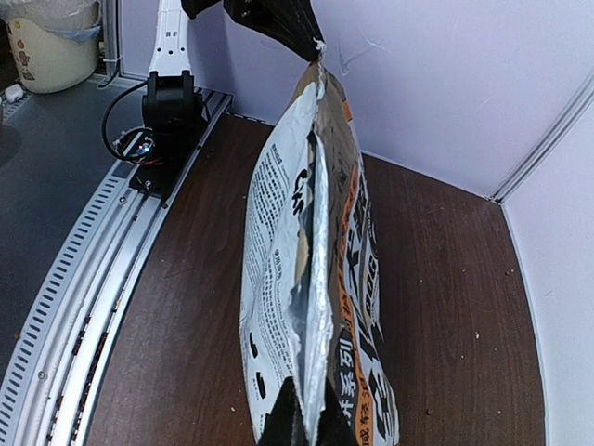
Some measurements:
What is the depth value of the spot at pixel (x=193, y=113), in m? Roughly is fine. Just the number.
0.41
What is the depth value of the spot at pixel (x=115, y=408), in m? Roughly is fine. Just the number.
0.27
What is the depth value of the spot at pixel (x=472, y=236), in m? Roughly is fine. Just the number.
0.59
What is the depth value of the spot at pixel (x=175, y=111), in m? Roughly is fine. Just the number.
0.39
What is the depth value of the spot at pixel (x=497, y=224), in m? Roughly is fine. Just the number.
0.65
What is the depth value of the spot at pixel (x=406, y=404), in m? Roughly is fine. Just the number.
0.36
